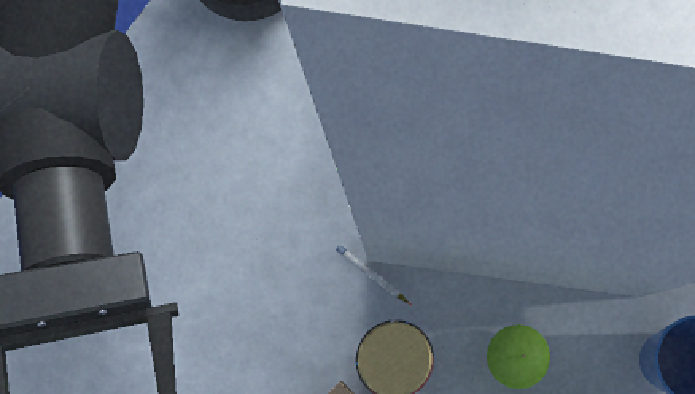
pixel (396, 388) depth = 65.8 centimetres
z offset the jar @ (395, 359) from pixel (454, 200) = 21.1 centimetres
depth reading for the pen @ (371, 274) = 79.2 centimetres
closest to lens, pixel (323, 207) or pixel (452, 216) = Pixel (452, 216)
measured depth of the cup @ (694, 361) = 74.9 centimetres
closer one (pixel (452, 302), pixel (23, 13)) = Pixel (23, 13)
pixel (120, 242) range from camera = 82.4 centimetres
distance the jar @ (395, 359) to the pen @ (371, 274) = 14.3 centimetres
